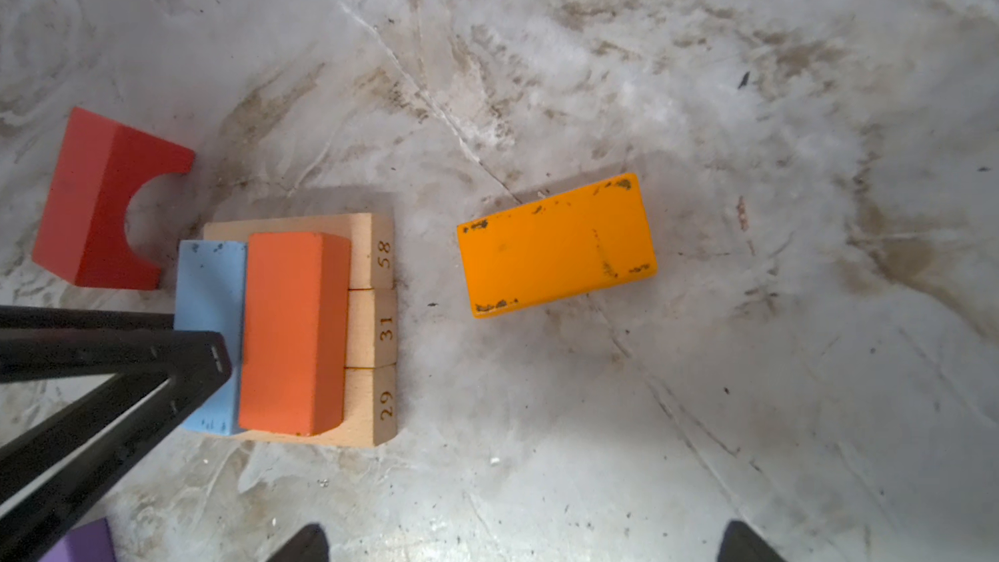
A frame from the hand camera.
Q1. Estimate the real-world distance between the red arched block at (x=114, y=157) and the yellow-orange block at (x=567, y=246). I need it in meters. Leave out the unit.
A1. 0.173

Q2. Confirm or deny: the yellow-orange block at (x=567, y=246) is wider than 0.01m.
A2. yes

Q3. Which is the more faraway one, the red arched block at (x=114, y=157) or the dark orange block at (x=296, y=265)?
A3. red arched block

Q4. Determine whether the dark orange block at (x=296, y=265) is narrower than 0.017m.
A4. no

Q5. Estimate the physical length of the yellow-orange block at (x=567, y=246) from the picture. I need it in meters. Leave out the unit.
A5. 0.057

